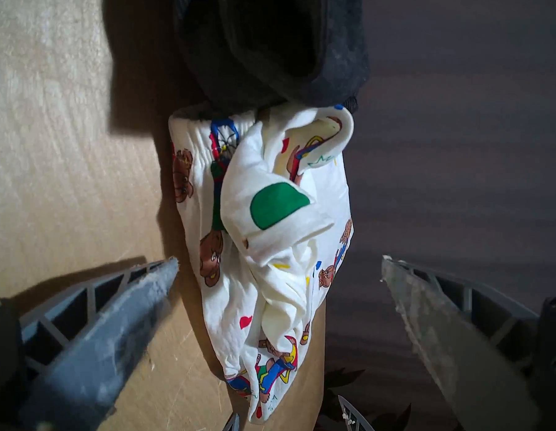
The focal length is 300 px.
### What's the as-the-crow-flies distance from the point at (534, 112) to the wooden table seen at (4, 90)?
104.5 cm

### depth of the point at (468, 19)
68.4 cm

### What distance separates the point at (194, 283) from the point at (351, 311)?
104.3 cm

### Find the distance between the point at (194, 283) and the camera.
17.0 cm

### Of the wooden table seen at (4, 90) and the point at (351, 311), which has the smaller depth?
the wooden table seen at (4, 90)

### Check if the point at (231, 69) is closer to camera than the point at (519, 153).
yes

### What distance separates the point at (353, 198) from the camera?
96.9 cm

